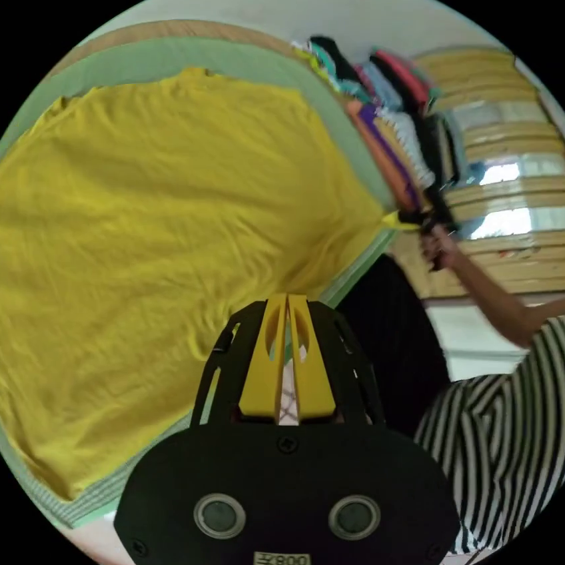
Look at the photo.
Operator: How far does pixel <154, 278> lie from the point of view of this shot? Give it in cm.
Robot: 17.3
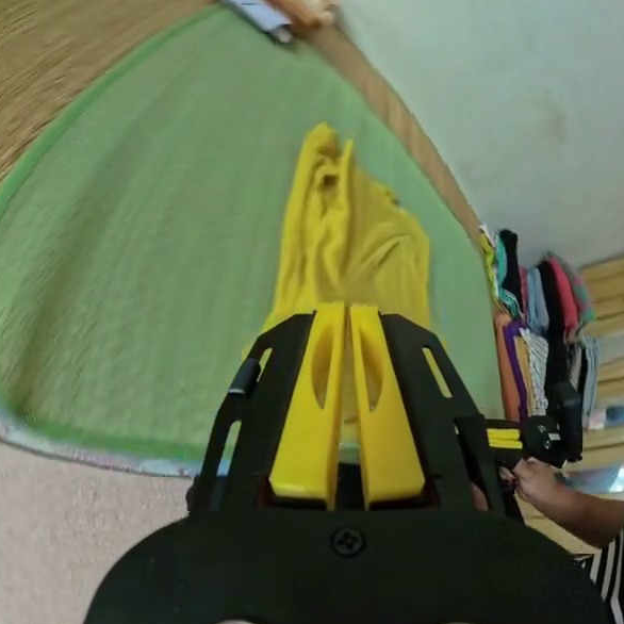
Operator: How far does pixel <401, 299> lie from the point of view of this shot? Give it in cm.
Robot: 46.0
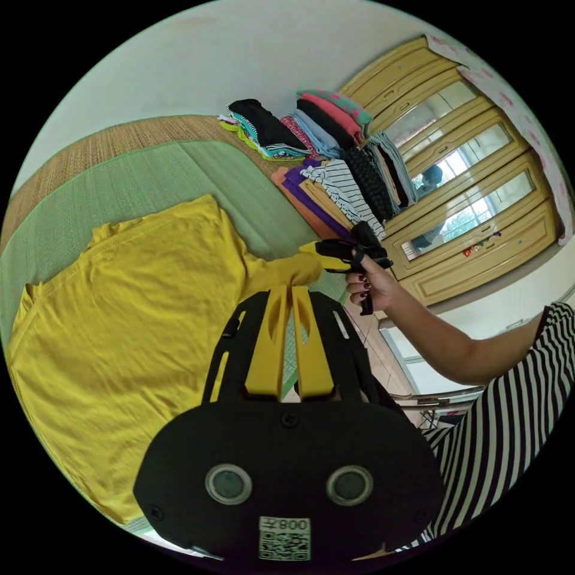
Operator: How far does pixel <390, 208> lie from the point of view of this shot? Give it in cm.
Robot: 69.4
